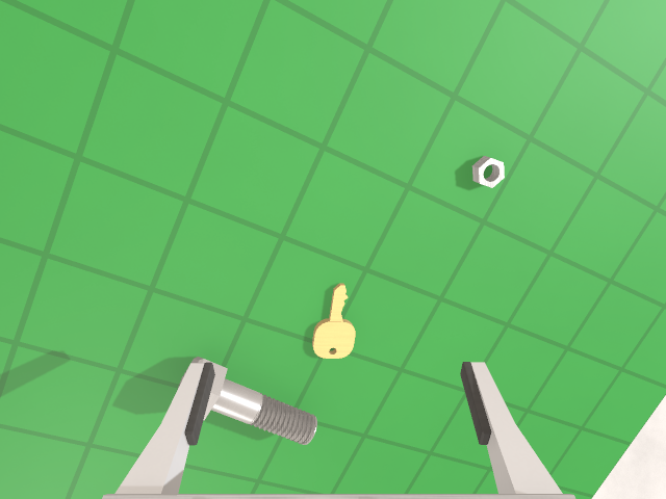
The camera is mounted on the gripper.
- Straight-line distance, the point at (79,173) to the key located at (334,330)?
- Approx. 14 cm.
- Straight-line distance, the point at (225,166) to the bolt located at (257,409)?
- Approx. 12 cm.
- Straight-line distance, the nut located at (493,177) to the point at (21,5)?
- Approx. 21 cm.
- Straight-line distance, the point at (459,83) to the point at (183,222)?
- Approx. 14 cm.
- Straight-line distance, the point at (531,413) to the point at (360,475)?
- Approx. 11 cm.
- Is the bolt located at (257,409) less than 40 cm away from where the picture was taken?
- Yes.
